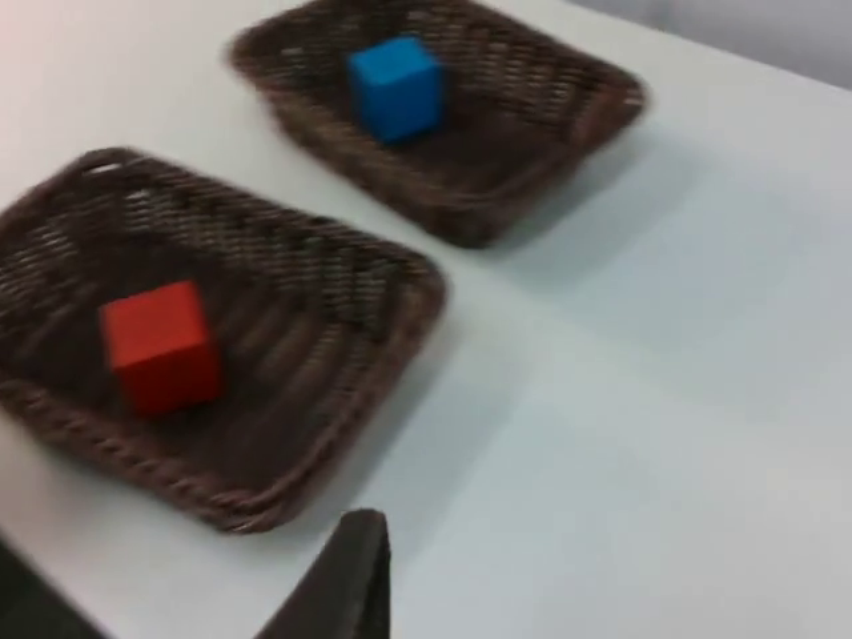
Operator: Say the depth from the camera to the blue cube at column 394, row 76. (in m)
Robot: around 0.596 meters
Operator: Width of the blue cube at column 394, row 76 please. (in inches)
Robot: around 2.8 inches
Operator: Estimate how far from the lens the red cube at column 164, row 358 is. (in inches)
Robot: around 17.3 inches
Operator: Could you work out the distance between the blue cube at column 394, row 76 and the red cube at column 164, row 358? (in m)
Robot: around 0.283 meters
